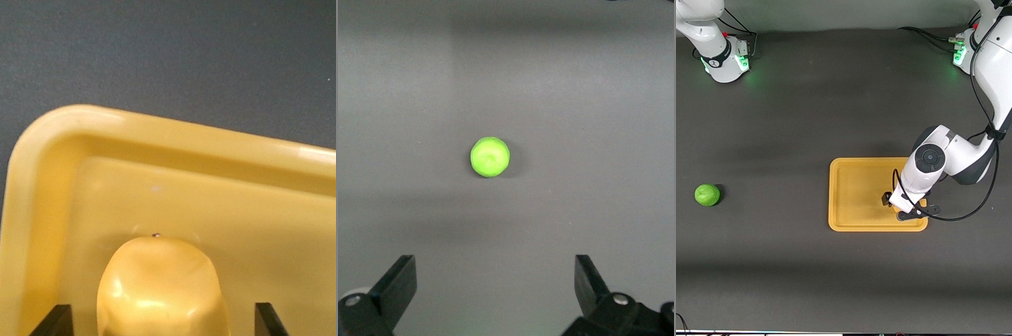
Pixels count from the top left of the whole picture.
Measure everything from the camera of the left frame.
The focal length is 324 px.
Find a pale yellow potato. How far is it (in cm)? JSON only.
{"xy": [163, 320], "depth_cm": 14.6}
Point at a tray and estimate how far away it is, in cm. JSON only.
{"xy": [166, 134], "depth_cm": 17.1}
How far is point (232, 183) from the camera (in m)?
0.194
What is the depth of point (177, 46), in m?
0.189
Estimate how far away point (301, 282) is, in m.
0.202
